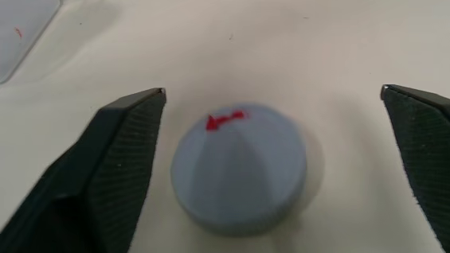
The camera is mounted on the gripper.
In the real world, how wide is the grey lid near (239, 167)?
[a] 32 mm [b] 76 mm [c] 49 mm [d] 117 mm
c
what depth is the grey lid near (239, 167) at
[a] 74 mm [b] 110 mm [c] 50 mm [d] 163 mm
b
